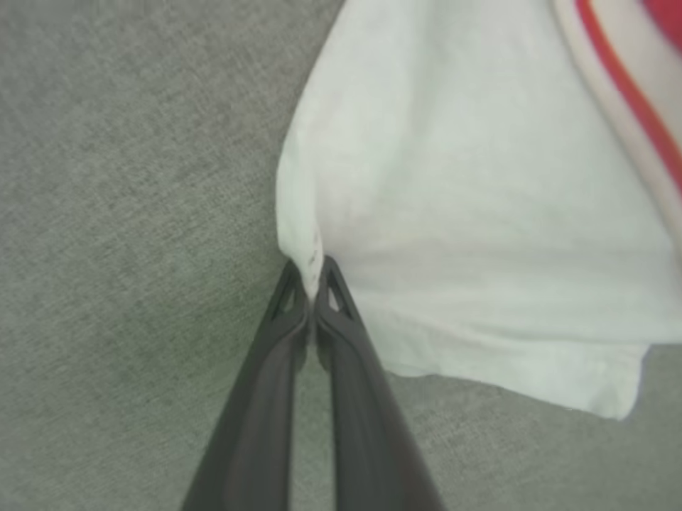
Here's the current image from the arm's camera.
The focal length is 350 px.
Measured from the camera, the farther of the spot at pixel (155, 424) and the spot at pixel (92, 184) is the spot at pixel (155, 424).
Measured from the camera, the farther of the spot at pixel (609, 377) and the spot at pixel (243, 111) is the spot at pixel (609, 377).
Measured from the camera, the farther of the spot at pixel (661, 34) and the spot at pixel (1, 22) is the spot at pixel (661, 34).
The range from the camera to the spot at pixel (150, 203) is 3.5 inches.
